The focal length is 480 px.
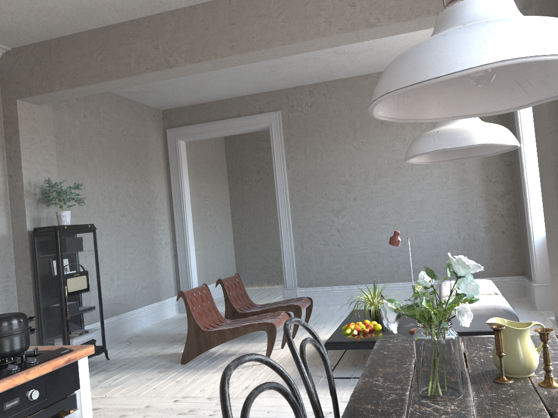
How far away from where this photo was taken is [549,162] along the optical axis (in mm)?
3567

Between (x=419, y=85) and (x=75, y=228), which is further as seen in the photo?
(x=75, y=228)

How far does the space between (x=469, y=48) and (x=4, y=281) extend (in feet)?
17.2

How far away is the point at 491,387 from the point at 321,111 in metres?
6.01

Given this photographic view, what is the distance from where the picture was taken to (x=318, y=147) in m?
7.14

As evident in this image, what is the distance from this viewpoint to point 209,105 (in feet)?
25.0

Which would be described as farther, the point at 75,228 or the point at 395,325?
the point at 75,228

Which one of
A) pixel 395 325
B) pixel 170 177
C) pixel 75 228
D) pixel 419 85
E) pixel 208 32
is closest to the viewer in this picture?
pixel 419 85

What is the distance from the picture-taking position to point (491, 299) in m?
4.04

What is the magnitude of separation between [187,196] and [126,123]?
1.52 meters

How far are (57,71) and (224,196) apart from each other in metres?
5.31

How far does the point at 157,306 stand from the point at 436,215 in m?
4.25

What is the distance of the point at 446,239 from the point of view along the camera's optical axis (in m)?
6.64

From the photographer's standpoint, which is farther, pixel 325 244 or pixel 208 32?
pixel 325 244

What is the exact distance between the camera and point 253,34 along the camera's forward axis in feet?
13.7

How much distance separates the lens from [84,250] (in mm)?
4974

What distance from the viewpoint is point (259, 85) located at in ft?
23.0

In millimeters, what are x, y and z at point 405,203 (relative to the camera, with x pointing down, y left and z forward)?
(-80, -1481, 6789)

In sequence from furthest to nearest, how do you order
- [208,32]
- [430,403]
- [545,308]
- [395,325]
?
[545,308], [208,32], [395,325], [430,403]

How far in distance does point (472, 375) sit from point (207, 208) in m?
7.89

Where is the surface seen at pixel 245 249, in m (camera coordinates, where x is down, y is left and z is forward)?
(0.83, 1.12, 9.98)

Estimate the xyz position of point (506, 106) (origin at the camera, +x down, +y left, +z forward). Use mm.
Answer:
(-201, -407, 951)

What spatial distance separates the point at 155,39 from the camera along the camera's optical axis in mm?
4429
